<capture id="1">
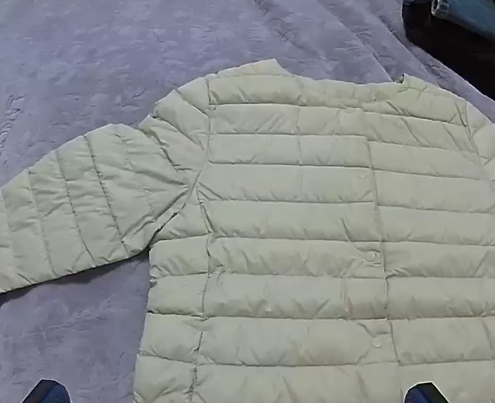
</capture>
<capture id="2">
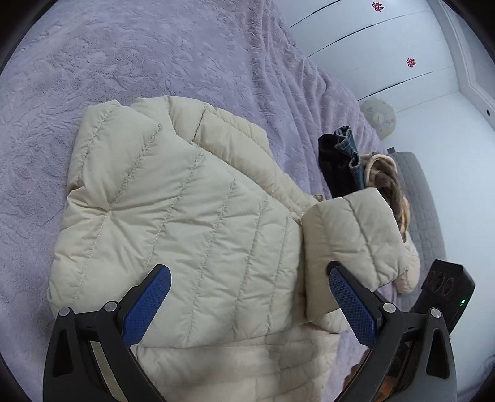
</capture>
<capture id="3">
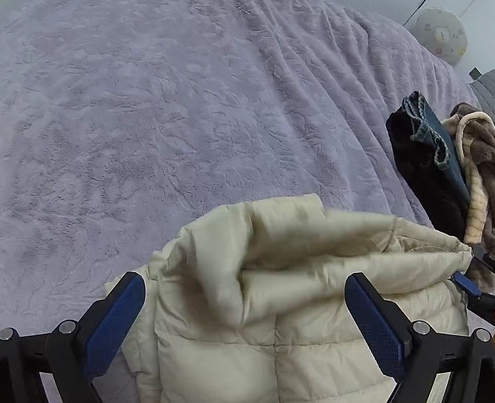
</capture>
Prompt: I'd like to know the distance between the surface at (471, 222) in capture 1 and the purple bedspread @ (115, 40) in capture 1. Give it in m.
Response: 0.531 m

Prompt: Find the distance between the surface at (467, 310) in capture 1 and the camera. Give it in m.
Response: 0.296 m

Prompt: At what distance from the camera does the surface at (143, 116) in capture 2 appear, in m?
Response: 0.108 m

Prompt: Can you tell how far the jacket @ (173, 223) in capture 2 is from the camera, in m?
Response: 0.122 m

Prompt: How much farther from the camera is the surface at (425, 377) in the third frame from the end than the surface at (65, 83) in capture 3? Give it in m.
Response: 0.064 m

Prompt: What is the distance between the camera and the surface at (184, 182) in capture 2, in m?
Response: 0.131 m

